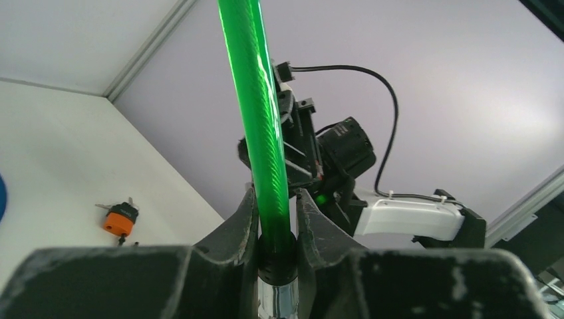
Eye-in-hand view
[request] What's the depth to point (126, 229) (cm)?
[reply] 46.9 cm
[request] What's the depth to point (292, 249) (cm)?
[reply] 11.1 cm
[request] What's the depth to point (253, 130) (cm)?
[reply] 9.6 cm
